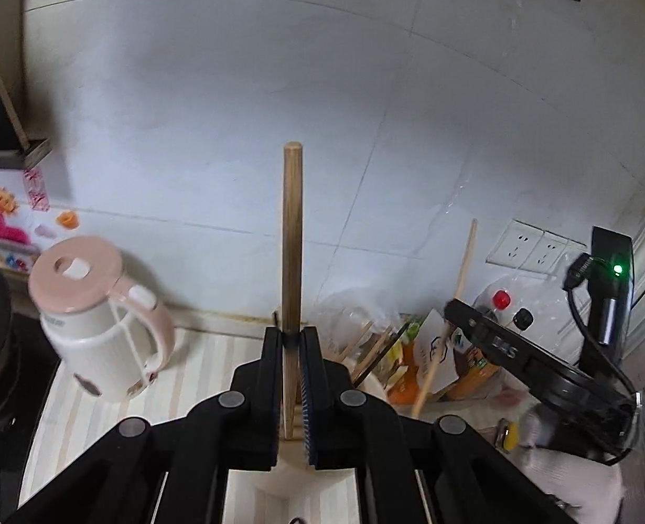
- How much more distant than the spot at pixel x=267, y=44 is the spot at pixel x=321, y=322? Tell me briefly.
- Estimated 28.7 cm.
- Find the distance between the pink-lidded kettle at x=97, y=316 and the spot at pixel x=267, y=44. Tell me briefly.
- ~34.8 cm
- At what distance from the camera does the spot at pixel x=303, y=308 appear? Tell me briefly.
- Estimated at 55.5 cm.
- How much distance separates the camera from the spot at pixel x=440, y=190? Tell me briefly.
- 41.0 cm.
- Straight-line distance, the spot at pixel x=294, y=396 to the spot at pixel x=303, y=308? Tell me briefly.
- It's about 40.7 cm.
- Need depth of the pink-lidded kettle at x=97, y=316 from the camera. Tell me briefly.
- Estimated at 29.6 cm.
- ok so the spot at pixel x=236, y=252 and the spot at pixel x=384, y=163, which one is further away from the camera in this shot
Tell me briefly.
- That would be the spot at pixel x=236, y=252.
